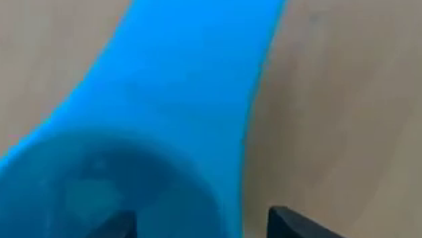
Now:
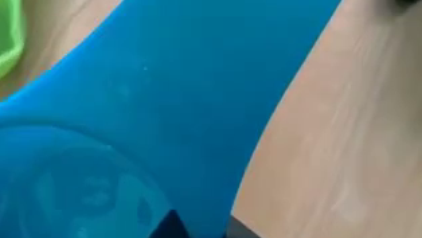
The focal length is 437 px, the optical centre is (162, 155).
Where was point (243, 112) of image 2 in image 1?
moved
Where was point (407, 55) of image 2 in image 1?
out of view
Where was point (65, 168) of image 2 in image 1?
moved
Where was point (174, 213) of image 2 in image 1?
on the gripper
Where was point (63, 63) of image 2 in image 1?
moved
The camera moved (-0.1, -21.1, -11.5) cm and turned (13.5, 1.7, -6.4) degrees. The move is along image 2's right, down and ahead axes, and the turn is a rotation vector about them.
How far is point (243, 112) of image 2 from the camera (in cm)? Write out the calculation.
In image 1: it moved, so can't triangulate
Estimated depth ≈ 8.2 cm
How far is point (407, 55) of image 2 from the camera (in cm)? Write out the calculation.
In image 1: out of view, so can't triangulate
Estimated depth ≈ 25.0 cm
